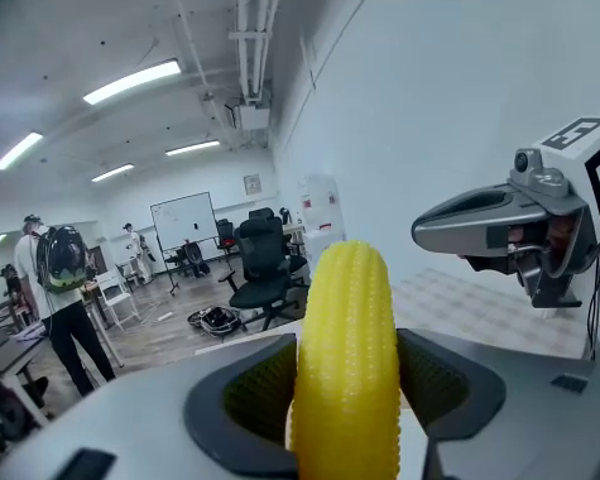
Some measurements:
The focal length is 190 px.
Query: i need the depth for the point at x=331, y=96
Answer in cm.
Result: 116.6 centimeters
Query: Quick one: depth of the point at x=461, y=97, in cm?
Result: 36.0 centimeters
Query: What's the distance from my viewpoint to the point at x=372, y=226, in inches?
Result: 42.2 inches
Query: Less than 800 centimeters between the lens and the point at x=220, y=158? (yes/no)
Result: Yes
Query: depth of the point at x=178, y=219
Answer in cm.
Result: 352.9 centimeters
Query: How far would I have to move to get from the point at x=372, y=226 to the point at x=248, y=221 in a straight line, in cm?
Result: 126.5 centimeters
